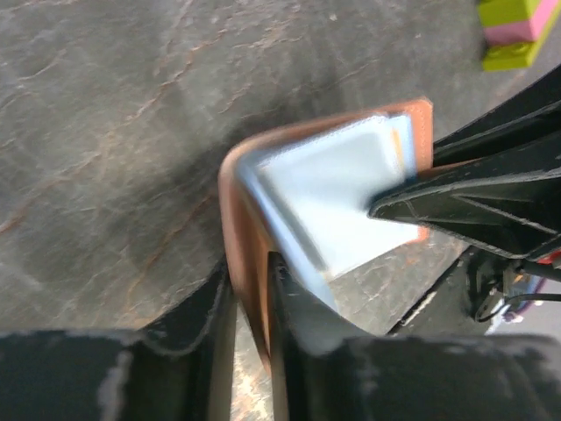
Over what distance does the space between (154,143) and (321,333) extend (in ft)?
0.366

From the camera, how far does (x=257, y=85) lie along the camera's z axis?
17.9cm

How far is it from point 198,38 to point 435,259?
0.256m

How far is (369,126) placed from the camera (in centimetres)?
15.0

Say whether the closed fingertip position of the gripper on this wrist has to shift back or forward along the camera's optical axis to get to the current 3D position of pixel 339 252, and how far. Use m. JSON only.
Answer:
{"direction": "forward", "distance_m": 0.056}

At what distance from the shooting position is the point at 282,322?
0.264 feet

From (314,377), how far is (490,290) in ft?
1.253

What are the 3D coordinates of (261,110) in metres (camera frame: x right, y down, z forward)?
(-0.009, -0.048, 0.184)

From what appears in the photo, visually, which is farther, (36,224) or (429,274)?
(429,274)

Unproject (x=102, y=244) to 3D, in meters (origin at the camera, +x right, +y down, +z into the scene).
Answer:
(-0.071, 0.014, 0.147)

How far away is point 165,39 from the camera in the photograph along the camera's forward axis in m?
0.148

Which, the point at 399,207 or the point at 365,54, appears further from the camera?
the point at 365,54

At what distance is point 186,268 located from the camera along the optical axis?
17.3 centimetres

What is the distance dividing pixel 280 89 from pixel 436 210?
94 mm

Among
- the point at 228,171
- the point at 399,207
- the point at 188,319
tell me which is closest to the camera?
the point at 188,319

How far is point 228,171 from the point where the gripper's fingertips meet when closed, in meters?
0.039

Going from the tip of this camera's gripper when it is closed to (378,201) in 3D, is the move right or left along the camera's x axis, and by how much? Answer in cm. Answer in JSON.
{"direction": "right", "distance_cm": 5.7}

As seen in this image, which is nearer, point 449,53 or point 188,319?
point 188,319

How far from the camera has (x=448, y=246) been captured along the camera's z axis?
0.330 meters

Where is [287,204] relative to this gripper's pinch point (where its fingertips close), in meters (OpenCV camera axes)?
(0.014, -0.022, 0.021)

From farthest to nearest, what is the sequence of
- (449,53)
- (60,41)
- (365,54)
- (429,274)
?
(429,274)
(449,53)
(365,54)
(60,41)

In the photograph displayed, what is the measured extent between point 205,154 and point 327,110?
3.10 inches

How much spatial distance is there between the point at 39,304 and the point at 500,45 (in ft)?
1.143

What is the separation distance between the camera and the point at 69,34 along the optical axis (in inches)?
4.98

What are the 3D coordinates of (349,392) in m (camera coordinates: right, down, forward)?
(0.006, 0.017, 0.035)

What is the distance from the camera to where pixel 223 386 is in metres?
0.085

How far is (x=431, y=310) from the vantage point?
0.332 meters
